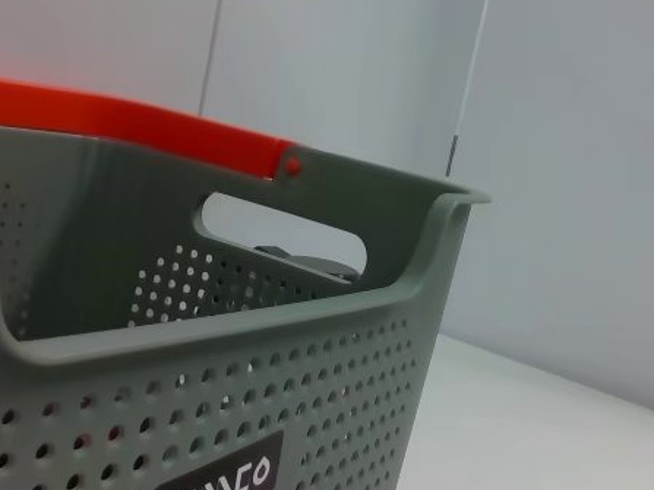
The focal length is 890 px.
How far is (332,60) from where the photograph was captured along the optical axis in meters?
0.703

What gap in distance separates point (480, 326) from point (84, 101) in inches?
20.89

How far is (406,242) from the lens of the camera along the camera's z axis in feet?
1.405

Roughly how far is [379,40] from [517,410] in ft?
1.076

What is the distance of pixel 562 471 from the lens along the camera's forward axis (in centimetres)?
60.9

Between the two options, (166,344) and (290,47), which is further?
(290,47)

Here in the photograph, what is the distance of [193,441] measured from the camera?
0.250 meters

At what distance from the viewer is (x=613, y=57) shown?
0.823 metres

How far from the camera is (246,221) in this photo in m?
0.660

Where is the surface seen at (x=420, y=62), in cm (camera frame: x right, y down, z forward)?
(8.6, -16.9, 81.5)

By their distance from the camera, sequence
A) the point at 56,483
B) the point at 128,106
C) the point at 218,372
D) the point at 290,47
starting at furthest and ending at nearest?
the point at 290,47 → the point at 128,106 → the point at 218,372 → the point at 56,483

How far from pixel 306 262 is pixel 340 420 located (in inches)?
8.27

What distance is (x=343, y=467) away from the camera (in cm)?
33.7

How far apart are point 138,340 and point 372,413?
0.495 feet

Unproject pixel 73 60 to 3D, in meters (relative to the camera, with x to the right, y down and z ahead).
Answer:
(-0.140, -0.103, 0.501)

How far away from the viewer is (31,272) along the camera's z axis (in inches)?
19.47

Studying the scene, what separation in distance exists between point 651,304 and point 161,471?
0.677 metres

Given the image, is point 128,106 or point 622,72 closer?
point 128,106

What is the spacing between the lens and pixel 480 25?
34.83 inches

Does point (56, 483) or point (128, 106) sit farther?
point (128, 106)

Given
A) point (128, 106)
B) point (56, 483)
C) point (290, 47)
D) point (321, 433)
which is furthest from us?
point (290, 47)

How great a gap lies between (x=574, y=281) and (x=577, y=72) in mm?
201

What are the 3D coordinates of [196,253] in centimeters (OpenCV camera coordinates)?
(-7.2, 0.5, 49.7)
